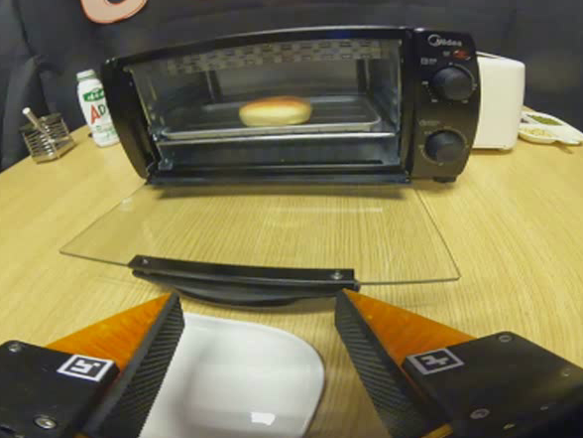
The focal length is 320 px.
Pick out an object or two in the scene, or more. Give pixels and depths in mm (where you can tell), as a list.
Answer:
- glass door [267,234]
- white plate [237,397]: 154 mm
- bottle [95,106]: 542 mm
- counter [534,234]
- wire holder [49,136]
- toaster oven [296,104]

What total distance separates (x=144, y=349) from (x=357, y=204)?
262mm

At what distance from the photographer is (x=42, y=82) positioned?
864 millimetres

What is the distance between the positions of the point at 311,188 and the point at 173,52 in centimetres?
21.9

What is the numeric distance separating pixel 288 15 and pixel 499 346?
891 millimetres

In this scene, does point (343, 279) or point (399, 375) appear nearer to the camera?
point (399, 375)

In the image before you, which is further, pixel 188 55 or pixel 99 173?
pixel 99 173

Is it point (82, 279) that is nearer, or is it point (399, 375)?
point (399, 375)

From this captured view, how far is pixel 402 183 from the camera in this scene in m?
0.30

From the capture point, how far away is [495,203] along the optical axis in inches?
11.60

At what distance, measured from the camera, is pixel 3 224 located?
0.35 m

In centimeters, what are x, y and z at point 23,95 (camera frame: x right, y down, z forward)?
(-98.6, -49.9, 80.5)

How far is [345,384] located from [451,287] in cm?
11.3

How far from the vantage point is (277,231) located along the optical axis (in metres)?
0.29

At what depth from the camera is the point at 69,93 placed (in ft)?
3.00

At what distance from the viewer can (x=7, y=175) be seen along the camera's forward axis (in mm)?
555

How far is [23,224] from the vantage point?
13.67 inches

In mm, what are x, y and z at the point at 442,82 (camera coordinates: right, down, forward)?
(138, -132, 240)
